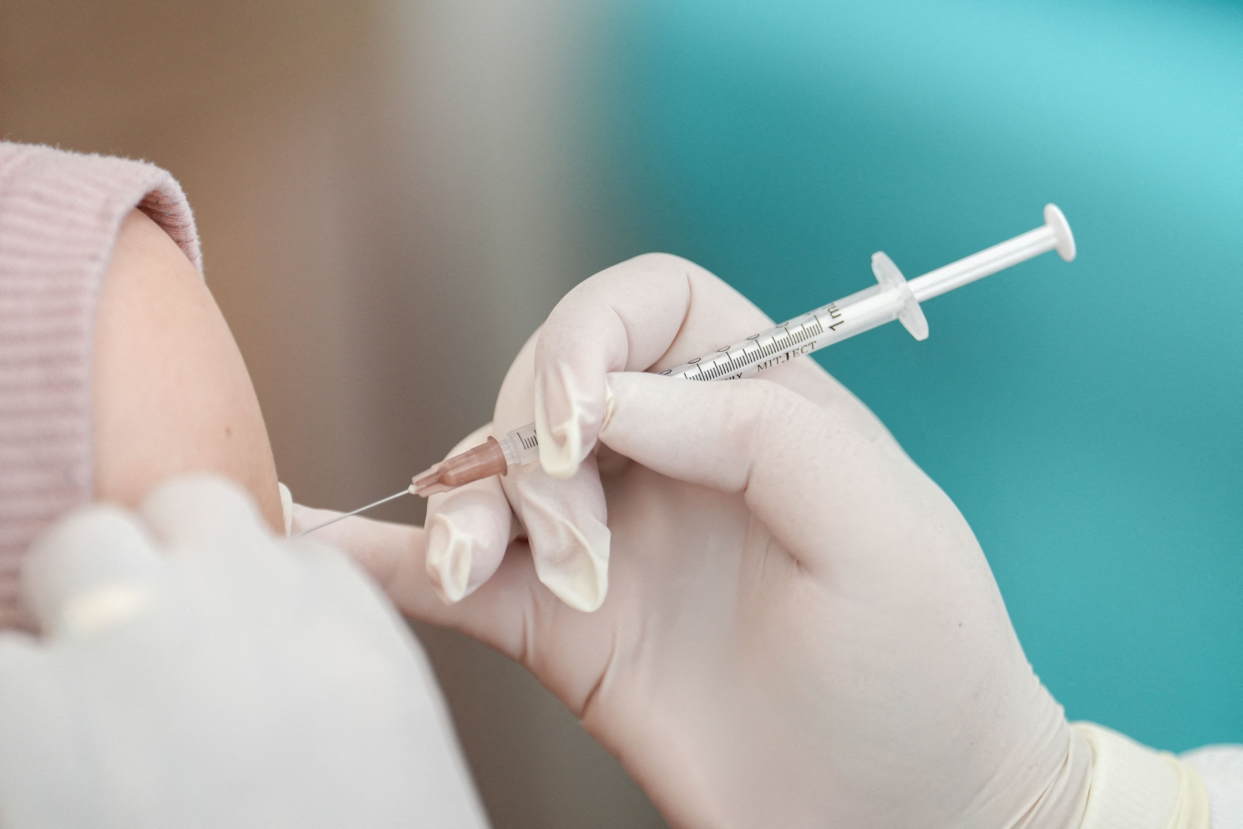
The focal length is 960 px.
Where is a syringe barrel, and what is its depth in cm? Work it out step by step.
Position in the image: (796, 337)
Edges: (666, 374), (903, 297)
Apparent span = sqrt((903 - 666)^2 + (374 - 297)^2) = 249 px
Physical span ≈ 4.6 cm
Distance = focal length * physical span / apparent span = 960 * 4.6 / 249 = 17.7 cm
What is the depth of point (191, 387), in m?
0.133
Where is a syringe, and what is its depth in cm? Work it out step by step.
Position in the image: (783, 341)
Edges: (298, 533), (1069, 229)
Apparent span = sqrt((1069 - 298)^2 + (533 - 229)^2) = 829 px
Physical span ≈ 15.4 cm
Distance = focal length * physical span / apparent span = 960 * 15.4 / 829 = 17.8 cm
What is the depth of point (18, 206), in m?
0.129
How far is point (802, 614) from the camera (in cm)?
16.2
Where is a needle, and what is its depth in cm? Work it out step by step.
Position in the image: (353, 512)
Edges: (291, 537), (409, 490)
Apparent span = sqrt((409 - 291)^2 + (537 - 490)^2) = 127 px
Physical span ≈ 2.0 cm
Distance = focal length * physical span / apparent span = 960 * 2.0 / 127 = 15.1 cm
